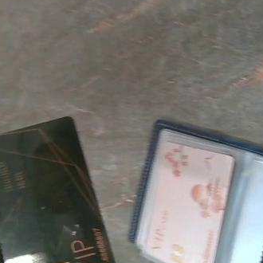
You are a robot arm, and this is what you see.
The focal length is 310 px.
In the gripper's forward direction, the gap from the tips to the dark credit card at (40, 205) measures 2.0 inches.
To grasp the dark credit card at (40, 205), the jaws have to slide left.
